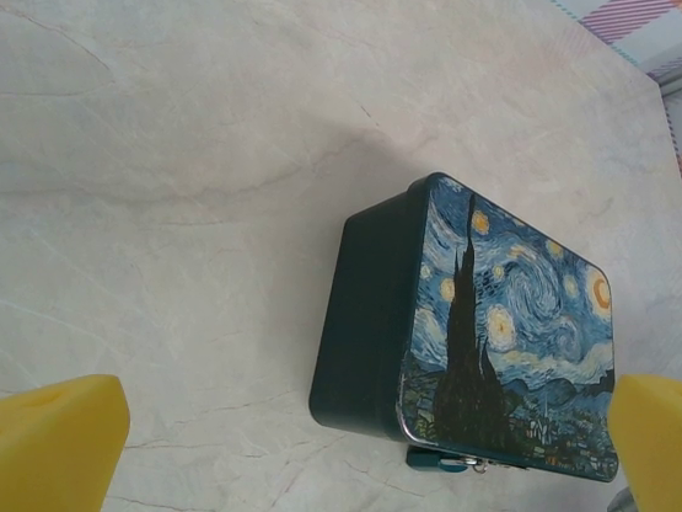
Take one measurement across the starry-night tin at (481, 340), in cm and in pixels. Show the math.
Physical size ~ 13.1 cm
Opposite edges: (458, 455), (508, 211)
Apparent size = sqrt((508 - 458)**2 + (455 - 211)**2) = 249 px
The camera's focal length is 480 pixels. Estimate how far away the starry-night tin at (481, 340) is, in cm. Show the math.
Distance = focal length * physical size / apparent size = 480 * 13.1 / 249 = 25.3 cm
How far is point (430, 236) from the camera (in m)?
0.230
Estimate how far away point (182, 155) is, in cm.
24.4
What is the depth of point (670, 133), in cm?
73.6
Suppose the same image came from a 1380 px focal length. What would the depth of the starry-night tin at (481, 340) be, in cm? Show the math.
Distance = focal length * physical size / apparent size = 1380 * 13.1 / 249 = 72.6 cm
